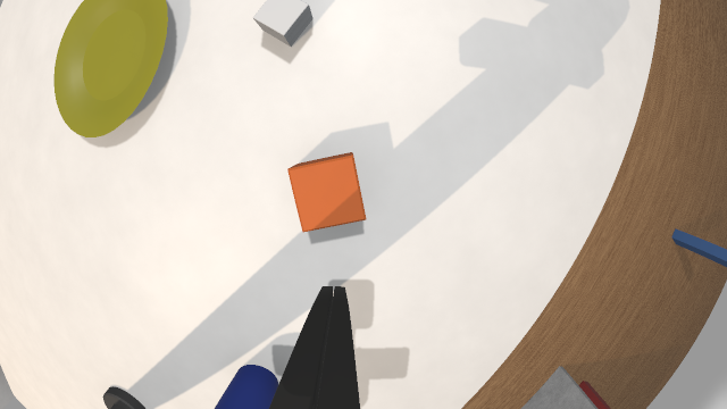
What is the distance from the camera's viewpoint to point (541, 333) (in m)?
1.370

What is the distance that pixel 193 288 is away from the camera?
26.5 cm

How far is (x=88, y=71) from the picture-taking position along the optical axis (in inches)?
8.02

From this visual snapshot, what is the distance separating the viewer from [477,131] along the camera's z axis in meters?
0.246

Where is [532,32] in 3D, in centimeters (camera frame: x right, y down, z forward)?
(16.3, -16.6, 22.6)

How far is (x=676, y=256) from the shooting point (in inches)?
53.83

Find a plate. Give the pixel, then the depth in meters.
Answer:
(108, 61), 0.205 meters

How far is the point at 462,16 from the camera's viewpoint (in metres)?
0.222

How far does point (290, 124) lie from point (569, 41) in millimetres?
292

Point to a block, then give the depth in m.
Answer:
[327,192], 0.205 m

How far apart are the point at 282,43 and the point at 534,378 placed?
208.0cm

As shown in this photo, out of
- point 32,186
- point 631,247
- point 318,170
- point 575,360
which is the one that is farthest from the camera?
point 575,360

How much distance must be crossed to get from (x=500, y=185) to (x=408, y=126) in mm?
102

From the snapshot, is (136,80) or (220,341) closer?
(136,80)

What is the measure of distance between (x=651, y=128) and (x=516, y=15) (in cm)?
180.7

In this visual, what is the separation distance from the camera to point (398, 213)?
0.258 m

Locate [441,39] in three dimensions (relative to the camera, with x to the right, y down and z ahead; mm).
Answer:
(67, -142, 227)

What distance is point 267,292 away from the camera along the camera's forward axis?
0.269 metres

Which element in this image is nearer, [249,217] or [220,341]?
[249,217]
